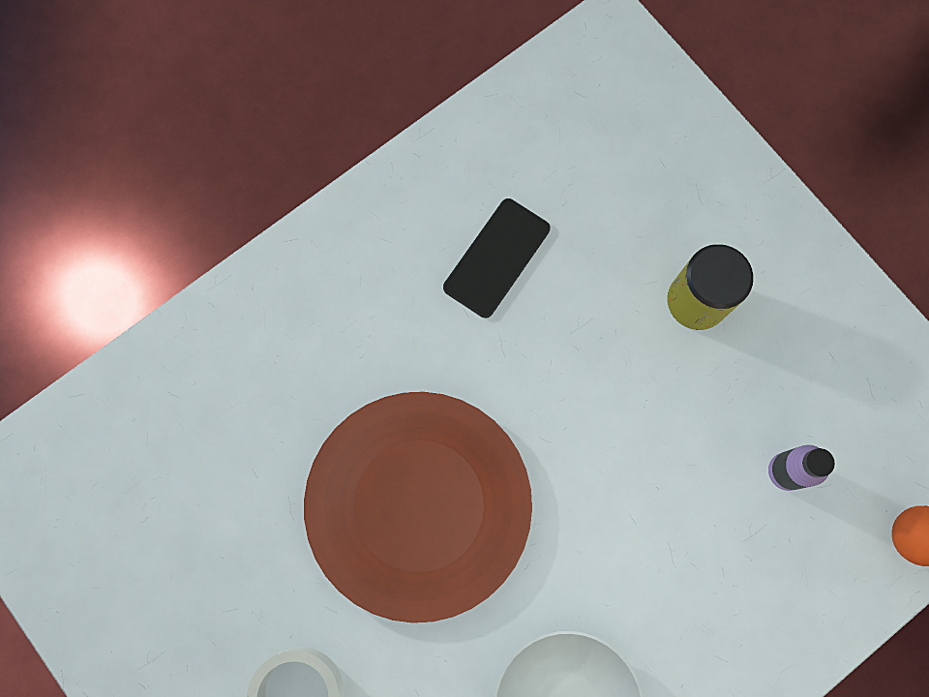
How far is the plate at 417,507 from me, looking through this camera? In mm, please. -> 1132
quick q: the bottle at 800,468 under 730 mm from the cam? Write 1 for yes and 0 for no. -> 0
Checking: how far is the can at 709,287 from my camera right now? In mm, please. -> 1079
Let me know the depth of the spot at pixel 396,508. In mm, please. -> 1132
